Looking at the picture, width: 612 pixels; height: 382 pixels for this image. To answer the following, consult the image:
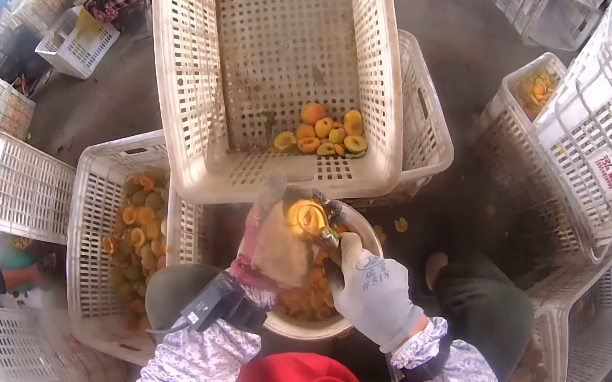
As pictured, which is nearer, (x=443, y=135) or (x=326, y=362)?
(x=326, y=362)

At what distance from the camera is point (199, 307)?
0.804 ft

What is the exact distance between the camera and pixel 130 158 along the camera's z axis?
61.2 cm

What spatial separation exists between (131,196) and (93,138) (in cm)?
48.2

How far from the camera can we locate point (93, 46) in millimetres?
931

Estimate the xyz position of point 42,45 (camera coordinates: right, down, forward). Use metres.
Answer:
(-1.478, -0.813, 0.839)

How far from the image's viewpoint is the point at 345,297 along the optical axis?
0.271 meters

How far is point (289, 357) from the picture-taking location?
0.382m

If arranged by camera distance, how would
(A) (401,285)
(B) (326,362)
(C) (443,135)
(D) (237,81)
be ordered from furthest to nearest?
(D) (237,81) > (C) (443,135) > (B) (326,362) > (A) (401,285)

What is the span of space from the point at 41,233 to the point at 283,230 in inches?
33.36

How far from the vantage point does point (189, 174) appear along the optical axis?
440mm

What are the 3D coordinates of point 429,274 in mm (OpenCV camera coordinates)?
(296, 201, 591)

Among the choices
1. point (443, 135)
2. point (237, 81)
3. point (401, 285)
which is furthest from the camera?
point (237, 81)

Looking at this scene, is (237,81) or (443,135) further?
(237,81)

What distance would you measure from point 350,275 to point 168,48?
409 millimetres

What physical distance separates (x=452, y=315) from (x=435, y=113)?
367mm

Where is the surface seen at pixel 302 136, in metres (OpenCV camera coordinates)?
(-0.007, -0.121, 0.604)

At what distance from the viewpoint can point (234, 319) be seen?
27.4 centimetres

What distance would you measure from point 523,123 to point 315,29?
519 mm

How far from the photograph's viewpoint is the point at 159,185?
2.284 feet

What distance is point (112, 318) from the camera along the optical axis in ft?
1.873

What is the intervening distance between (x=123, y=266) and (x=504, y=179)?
1087 mm
